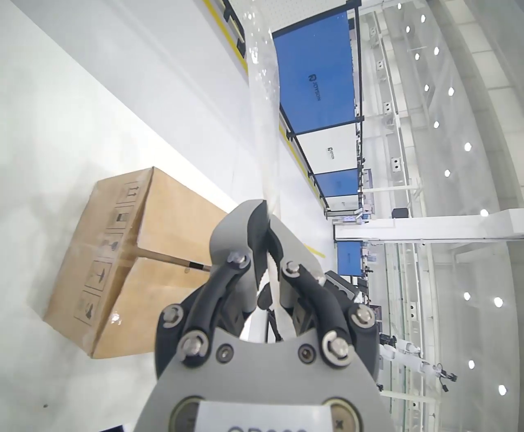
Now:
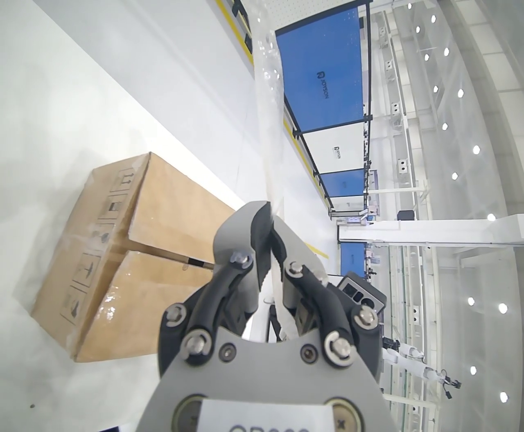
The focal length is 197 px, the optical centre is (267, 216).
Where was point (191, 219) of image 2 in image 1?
[192, 226]
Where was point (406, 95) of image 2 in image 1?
[397, 94]
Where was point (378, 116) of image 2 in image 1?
[370, 115]
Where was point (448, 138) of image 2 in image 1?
[439, 135]
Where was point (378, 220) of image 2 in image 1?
[374, 219]
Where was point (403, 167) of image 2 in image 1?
[397, 166]
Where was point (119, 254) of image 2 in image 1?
[128, 260]
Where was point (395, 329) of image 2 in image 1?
[393, 326]
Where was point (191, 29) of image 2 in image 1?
[184, 36]
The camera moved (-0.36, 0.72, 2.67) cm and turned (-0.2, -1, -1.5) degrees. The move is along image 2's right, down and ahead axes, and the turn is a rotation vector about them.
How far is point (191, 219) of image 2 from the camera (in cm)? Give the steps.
Same point in image 1: (192, 226)
Lens distortion: small
With the camera's turn undone = (192, 226) rotated by (0.2, 1, 1.5) degrees = (196, 223)
Parallax in x = 196 - 191 = 5 px, too small to triangulate
Depth by eye ≈ 28.9 cm
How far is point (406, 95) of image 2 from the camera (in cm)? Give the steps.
Same point in image 1: (397, 94)
Lens distortion: too large to triangulate
Depth by eye ≈ 572.9 cm
